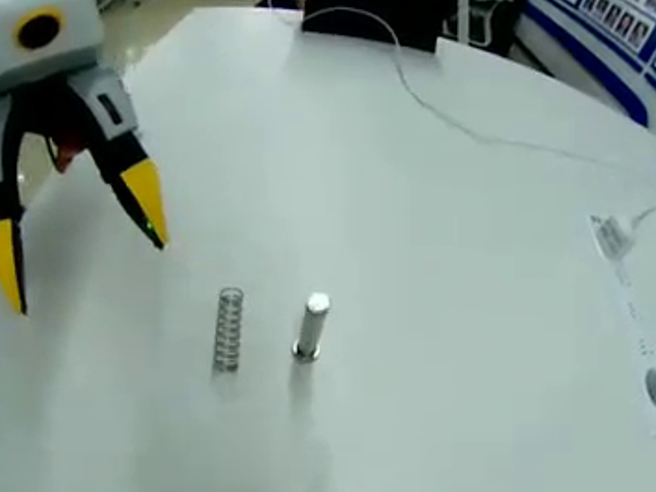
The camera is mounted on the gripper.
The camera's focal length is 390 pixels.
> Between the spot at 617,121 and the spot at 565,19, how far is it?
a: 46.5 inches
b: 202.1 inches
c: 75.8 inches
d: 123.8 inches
d
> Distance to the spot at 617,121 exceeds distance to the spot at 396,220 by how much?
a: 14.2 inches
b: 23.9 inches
a
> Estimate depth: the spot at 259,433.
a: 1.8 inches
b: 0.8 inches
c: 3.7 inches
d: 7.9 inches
d
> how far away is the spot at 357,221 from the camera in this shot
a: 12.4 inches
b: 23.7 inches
a
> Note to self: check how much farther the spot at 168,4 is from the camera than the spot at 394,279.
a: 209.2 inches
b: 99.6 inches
b
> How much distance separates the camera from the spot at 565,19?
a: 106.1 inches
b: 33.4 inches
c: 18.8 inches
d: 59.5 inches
a
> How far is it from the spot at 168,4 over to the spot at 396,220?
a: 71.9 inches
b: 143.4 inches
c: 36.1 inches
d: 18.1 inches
b
